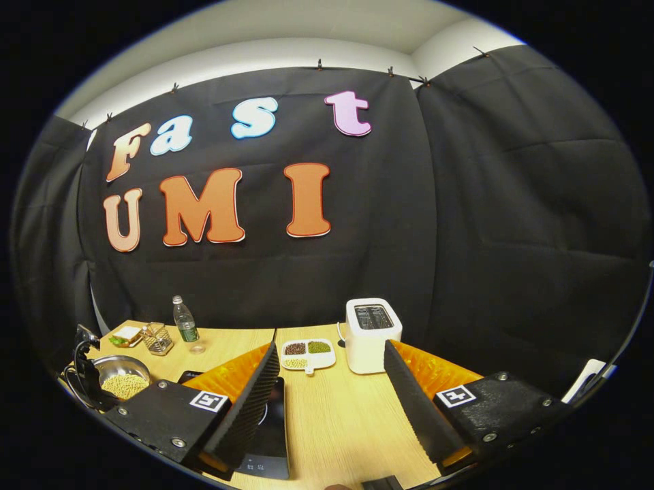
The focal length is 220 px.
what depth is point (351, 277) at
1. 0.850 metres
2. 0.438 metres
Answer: 1
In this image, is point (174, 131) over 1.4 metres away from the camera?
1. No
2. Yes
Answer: 1
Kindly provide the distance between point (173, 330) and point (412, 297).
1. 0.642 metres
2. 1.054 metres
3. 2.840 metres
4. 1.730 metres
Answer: 2
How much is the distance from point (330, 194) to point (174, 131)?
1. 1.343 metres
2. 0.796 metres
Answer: 2
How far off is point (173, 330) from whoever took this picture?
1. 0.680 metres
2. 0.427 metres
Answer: 1
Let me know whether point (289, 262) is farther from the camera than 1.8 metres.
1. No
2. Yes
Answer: 1
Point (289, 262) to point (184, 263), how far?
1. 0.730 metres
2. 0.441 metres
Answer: 2
